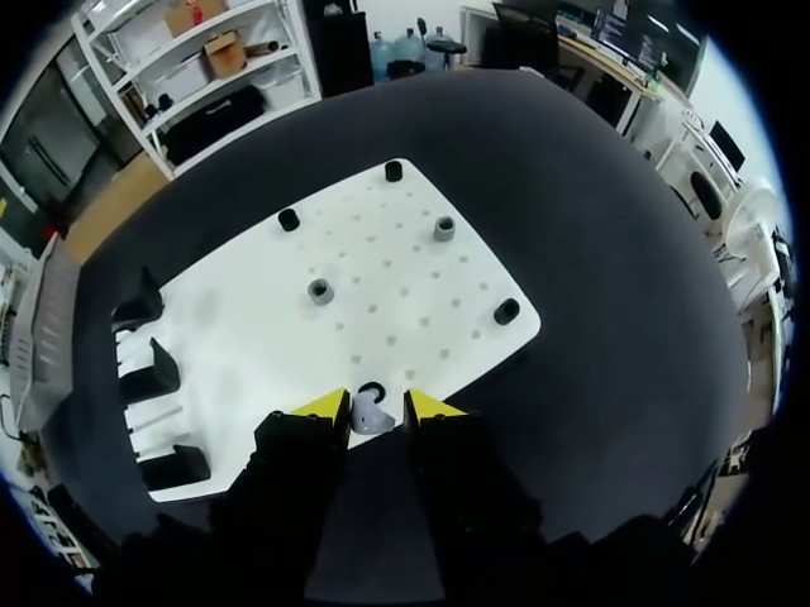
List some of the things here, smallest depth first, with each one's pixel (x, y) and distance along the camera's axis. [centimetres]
black cylinder: [509, 310]; 12.9 cm
white board: [379, 280]; 15.0 cm
black cylinder: [289, 220]; 16.2 cm
black cylinder: [394, 168]; 17.1 cm
white metal shelf: [267, 116]; 135.1 cm

